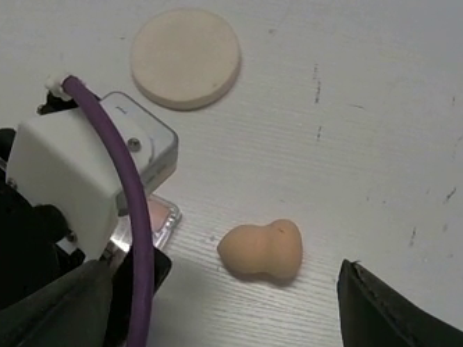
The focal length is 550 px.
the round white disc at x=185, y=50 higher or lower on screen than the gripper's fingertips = higher
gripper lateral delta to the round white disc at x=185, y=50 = left 4 cm
